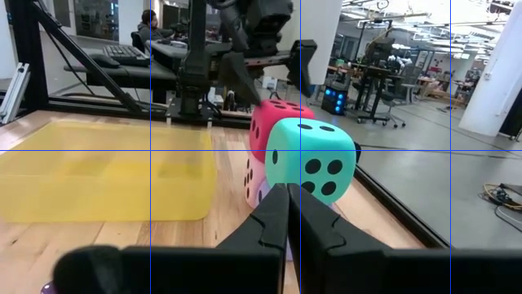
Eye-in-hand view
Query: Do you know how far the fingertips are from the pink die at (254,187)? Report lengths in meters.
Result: about 0.259m
